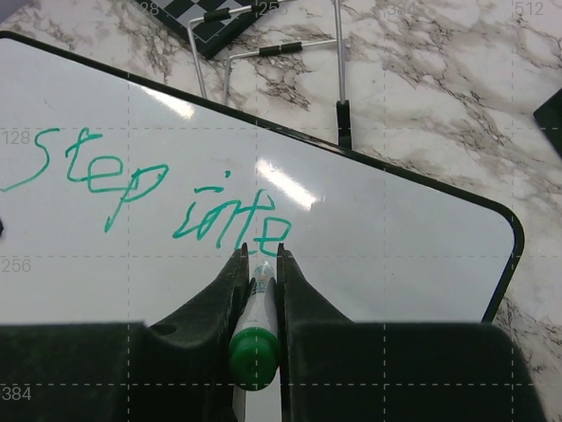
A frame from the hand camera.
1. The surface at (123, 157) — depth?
Approx. 28.4 cm
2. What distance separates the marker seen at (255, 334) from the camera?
Approx. 7.8 cm
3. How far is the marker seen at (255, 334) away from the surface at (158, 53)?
Approx. 53.2 cm
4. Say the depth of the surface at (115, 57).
Approx. 53.5 cm
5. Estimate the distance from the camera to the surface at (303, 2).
Approx. 49.7 cm
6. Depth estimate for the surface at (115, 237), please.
Approx. 27.8 cm
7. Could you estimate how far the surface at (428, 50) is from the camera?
Approx. 42.7 cm
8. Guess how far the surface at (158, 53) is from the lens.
Approx. 51.9 cm
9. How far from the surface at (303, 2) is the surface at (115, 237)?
Approx. 40.4 cm
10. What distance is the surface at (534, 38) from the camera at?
Approx. 40.6 cm
